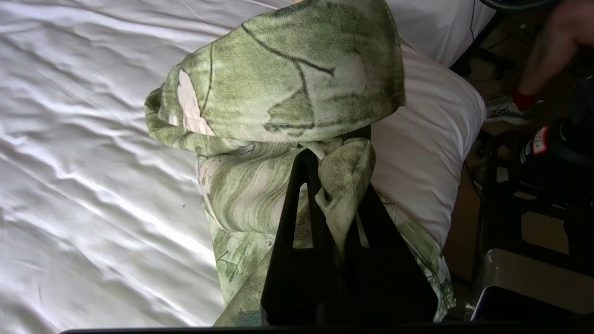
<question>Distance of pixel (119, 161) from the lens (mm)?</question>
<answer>380 mm</answer>
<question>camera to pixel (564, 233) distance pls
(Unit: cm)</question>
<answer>42.1 cm</answer>
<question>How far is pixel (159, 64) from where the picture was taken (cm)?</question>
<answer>45.9 cm</answer>
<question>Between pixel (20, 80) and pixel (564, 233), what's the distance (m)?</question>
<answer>0.788 m</answer>
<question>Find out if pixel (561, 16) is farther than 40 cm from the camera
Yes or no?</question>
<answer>yes</answer>
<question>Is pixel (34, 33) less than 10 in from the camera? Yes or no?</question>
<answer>no</answer>
